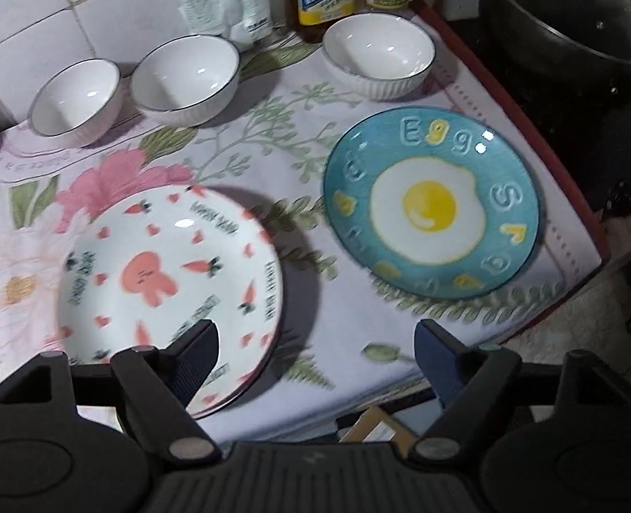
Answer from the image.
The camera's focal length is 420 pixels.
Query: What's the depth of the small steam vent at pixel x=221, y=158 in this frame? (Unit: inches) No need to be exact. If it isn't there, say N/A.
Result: N/A
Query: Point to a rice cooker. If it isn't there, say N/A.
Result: N/A
Query: Estimate the distance between the camera and point x=64, y=246. (Unit: inches) No need to be exact.
Result: 15
Query: Locate the tabletop with one point. If it isn't there, say N/A.
Result: x=449, y=67
